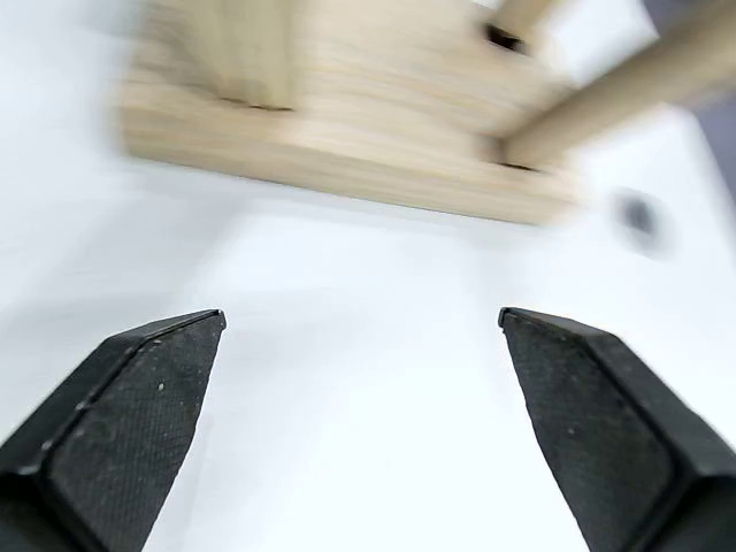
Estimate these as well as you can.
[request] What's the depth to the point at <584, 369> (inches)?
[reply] About 2.5 inches.
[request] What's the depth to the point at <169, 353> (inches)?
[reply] About 2.9 inches.
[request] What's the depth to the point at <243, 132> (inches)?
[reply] About 5.5 inches.
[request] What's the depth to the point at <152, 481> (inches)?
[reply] About 2.6 inches.
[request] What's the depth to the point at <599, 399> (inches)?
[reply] About 2.4 inches.
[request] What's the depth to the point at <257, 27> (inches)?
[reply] About 4.3 inches.
